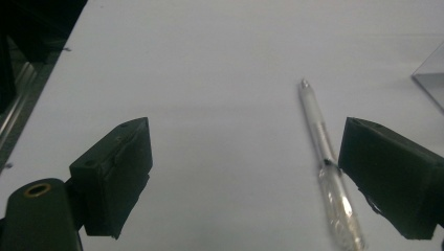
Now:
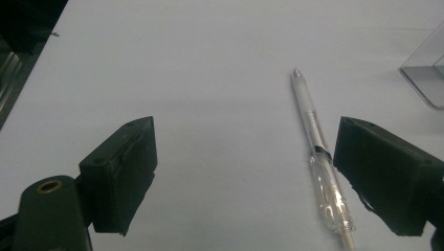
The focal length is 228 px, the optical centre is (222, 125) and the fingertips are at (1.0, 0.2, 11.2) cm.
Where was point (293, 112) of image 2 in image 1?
[301, 123]
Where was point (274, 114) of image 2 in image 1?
[282, 125]
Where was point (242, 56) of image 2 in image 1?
[248, 66]
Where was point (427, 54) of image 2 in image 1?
[441, 61]
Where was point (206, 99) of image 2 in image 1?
[211, 108]
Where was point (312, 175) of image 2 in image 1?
[322, 189]
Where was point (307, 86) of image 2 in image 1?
[315, 96]
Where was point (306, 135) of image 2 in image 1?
[315, 147]
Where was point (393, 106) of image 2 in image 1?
[405, 115]
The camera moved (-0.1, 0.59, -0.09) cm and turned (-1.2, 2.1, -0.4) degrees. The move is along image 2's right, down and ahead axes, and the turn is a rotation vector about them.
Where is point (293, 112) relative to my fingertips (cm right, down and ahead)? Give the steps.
Match in image 1: (301, 123)
Lens distortion: small
Corrected for the turn = (301, 123) rotated by (1.2, -2.1, 0.4) degrees = (292, 119)
Disparity in y = 119 - 112 = 7 px, too small to triangulate
Depth by eye ≈ 18.7 cm
Right of the camera = (x - centre x) × depth / focal length = (293 - 222) × 18.7 / 228 = 5.8 cm
Down from the camera = (y - centre y) × depth / focal length = (112 - 125) × 18.7 / 228 = -1.1 cm
Offset = (right, down, depth) - fingertips = (5.8, -1.1, 18.7) - (1.0, 0.2, 11.2) = (4.8, -1.3, 7.5) cm
Would the fingertips close on that exact spot? no
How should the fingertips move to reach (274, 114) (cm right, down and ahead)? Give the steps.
Match in image 1: (282, 125)
Lens distortion: small
Corrected for the turn = (282, 125) rotated by (1.2, -2.1, 0.4) degrees = (273, 121)
Disparity in y = 121 - 114 = 7 px, too small to triangulate
Depth by eye ≈ 18.4 cm
Right of the camera = (x - centre x) × depth / focal length = (274 - 222) × 18.4 / 228 = 4.2 cm
Down from the camera = (y - centre y) × depth / focal length = (114 - 125) × 18.4 / 228 = -0.9 cm
Offset = (right, down, depth) - fingertips = (4.2, -0.9, 18.4) - (1.0, 0.2, 11.2) = (3.2, -1.1, 7.2) cm
Would the fingertips close on that exact spot? no
